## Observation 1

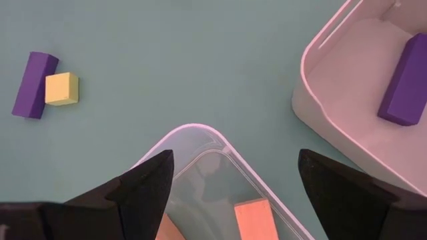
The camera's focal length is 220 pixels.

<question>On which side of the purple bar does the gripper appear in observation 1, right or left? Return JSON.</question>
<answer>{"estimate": "right"}</answer>
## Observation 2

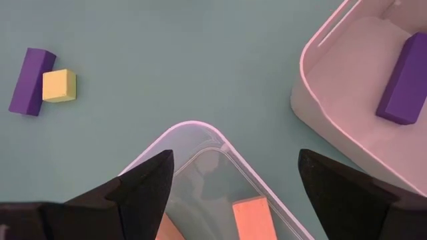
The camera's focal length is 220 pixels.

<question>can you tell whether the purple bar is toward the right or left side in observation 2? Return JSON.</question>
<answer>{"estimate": "left"}</answer>
